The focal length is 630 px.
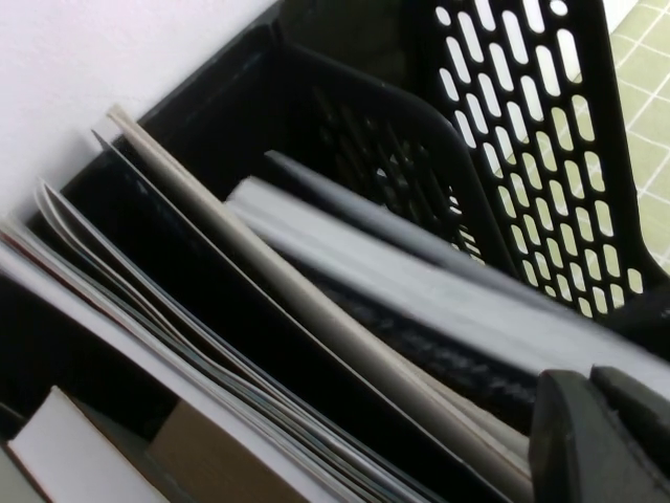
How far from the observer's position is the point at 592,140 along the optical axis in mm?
296

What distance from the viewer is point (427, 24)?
314 mm

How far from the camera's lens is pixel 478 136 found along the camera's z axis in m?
0.352

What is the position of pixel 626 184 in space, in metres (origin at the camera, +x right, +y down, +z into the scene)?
(0.134, -0.034, 0.297)

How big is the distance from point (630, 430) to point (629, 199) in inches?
9.38

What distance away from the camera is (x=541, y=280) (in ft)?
1.375

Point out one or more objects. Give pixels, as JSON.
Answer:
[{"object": "holder", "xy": [522, 126]}]

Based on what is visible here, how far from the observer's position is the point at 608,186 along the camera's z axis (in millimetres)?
306

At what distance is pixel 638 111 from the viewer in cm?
57.3

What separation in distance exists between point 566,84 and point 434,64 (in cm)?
7.6

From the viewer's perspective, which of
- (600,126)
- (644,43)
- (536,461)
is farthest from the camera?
(644,43)

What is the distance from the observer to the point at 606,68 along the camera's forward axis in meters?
0.255

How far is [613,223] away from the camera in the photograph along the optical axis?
32.6 centimetres

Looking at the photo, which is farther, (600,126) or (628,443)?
(600,126)

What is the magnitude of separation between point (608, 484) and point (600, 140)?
0.243 m

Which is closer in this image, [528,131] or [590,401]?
[590,401]

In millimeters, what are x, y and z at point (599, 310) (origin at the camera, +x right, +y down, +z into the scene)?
(168, 34, 410)

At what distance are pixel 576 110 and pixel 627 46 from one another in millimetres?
389
